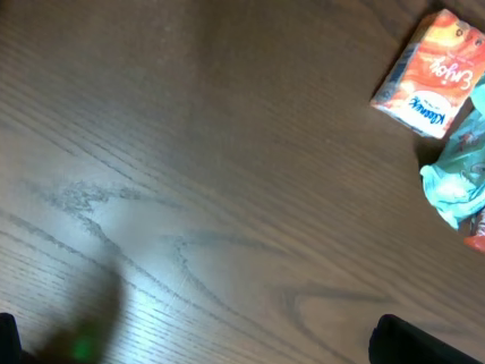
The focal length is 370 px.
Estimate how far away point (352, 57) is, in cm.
27.9
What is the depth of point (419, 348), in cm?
7.5
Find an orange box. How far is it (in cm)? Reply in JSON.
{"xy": [449, 52], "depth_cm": 25.2}
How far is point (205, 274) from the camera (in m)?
0.327
